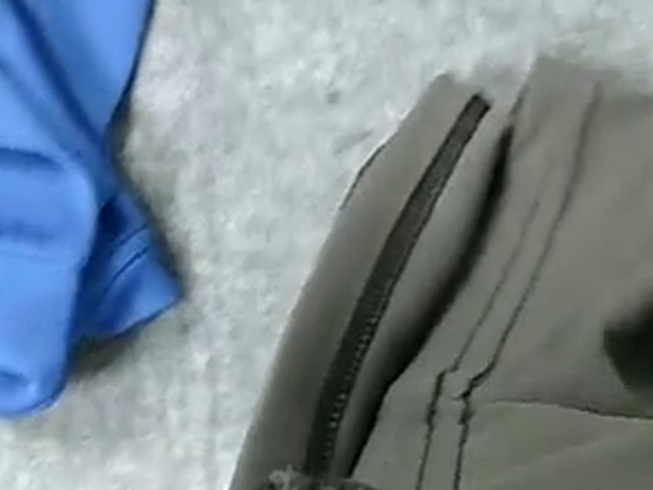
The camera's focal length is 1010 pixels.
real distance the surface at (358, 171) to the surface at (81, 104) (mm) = 86
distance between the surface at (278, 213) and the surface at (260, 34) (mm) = 54
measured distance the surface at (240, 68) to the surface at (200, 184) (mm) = 37
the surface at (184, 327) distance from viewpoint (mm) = 311
